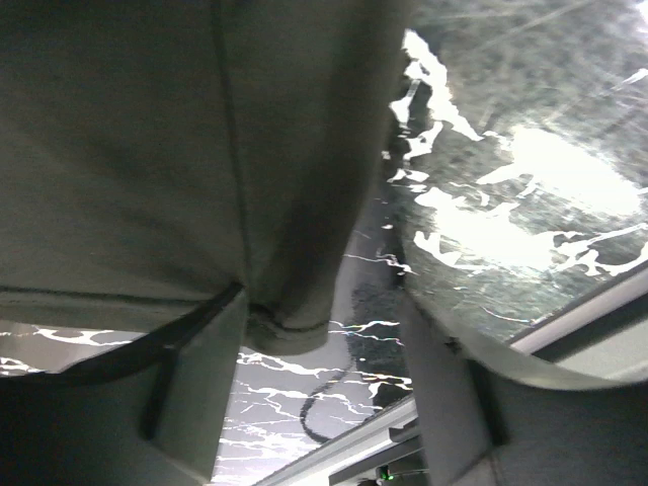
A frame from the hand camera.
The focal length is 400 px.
Prompt: Is pixel <484, 317> nearer to the camera than pixel <136, 451>, or the other way round?
Response: Pixel <136, 451>.

Prompt: How much distance separates the camera from the shirt at <289, 324>?
Response: 15.0 cm.

Prompt: What is the depth value of pixel <95, 216>?
Response: 11.5 cm.

Prompt: Taking pixel <425, 334> as the reference, how far behind it is pixel <518, 274> in depth?
Response: 3.6 cm.

Prompt: Please tell me the depth of pixel <139, 414> as seen from the camera.
Response: 6.7 cm.

Prompt: What's the distance to pixel <297, 24> from the camera position?
Response: 7.8 cm.

Prompt: What is the true 3D distance from the shirt at <289, 324> to pixel <136, 451>?
Response: 8.5 cm.

